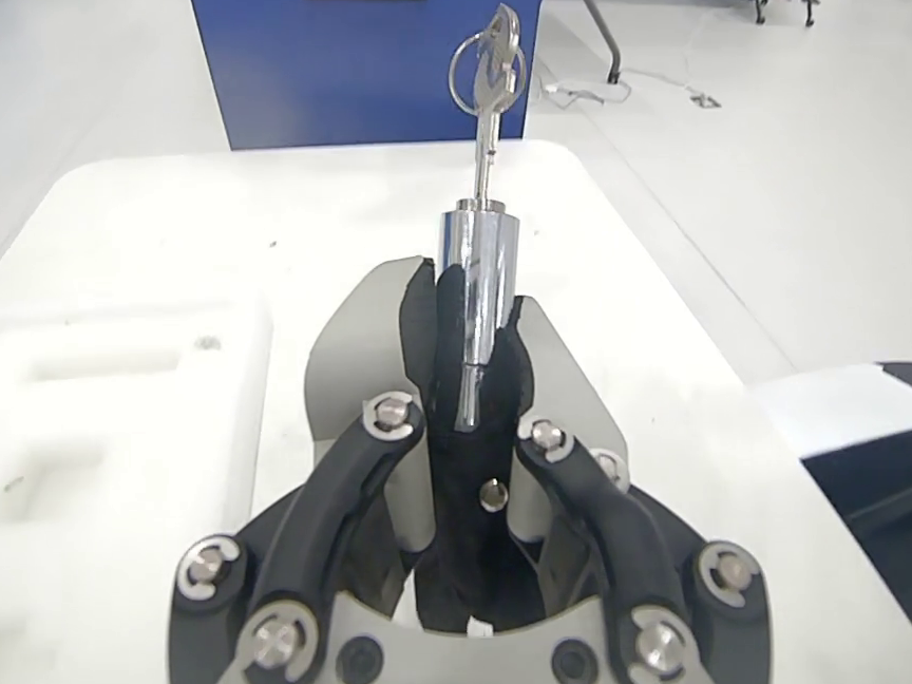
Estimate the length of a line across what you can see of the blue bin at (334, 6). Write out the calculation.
True span ≈ 40.2 cm
Edge pixels: (197, 21), (539, 6)
Span in the image = √((539 − 197)² + (21 − 6)²) = 342 px
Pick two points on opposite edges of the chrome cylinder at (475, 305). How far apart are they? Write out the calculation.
True span ≈ 5.3 cm
Edge pixels: (468, 431), (481, 200)
Span in the image = √((481 − 468)² + (431 − 200)²) = 231 px
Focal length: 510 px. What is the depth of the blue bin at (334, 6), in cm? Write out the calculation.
Depth = focal length × true span / span in the image = 510 × 40.2 / 342 = 59.9 cm
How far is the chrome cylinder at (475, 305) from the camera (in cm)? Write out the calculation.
Depth = focal length × true span / span in the image = 510 × 5.3 / 231 = 11.7 cm
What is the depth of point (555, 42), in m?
2.886
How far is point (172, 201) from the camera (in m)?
0.517
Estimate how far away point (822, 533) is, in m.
0.295
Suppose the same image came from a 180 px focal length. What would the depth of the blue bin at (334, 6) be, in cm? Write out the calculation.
Depth = focal length × true span / span in the image = 180 × 40.2 / 342 = 21.2 cm
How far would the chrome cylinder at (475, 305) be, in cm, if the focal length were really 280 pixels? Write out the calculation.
Depth = focal length × true span / span in the image = 280 × 5.3 / 231 = 6.4 cm
